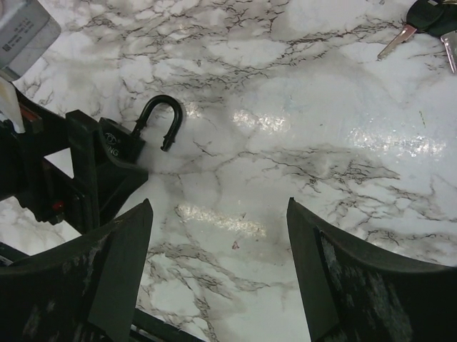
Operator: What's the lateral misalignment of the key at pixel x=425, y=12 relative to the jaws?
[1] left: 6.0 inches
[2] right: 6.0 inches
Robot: [2]
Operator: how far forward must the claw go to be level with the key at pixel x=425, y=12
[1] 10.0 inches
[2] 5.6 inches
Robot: [2]
